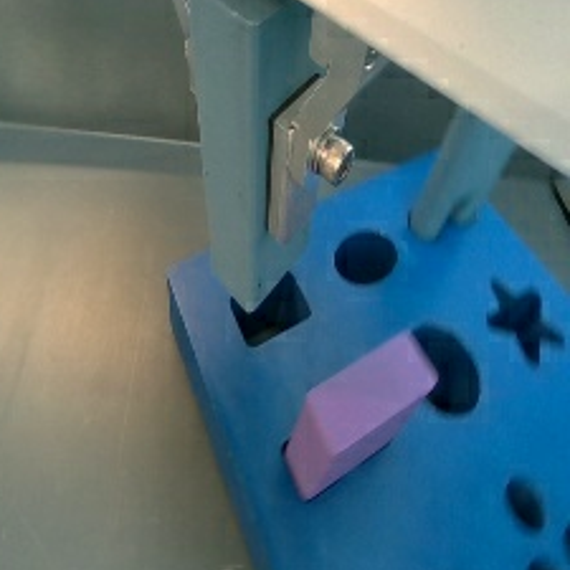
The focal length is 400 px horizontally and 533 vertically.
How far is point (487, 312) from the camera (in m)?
0.238
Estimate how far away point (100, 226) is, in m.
0.313
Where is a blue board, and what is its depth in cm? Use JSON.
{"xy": [434, 507], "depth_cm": 18.3}
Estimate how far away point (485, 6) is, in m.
0.061
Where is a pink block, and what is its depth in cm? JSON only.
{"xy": [358, 411], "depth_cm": 15.0}
